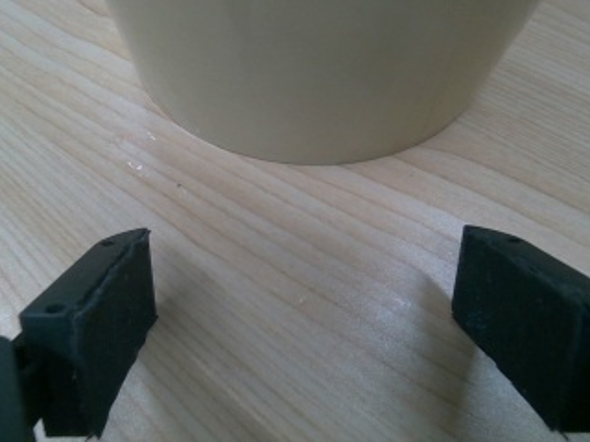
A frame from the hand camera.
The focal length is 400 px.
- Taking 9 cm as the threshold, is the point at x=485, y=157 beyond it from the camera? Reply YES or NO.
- YES
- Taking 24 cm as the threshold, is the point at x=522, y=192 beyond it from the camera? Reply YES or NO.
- NO
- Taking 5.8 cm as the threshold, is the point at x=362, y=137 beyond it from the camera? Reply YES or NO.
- YES
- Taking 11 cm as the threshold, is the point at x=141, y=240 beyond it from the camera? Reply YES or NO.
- NO
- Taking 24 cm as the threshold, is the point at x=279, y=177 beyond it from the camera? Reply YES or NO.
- NO
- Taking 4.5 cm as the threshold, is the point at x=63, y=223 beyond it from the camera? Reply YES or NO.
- YES
